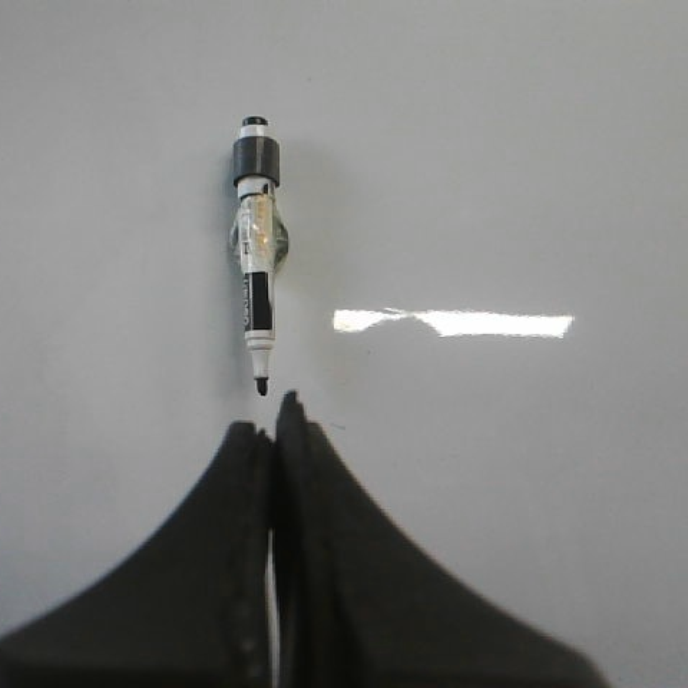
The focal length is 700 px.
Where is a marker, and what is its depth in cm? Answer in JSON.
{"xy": [258, 232], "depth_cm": 33.8}
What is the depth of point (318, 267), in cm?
36.3
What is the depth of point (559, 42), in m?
0.37
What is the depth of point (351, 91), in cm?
37.4
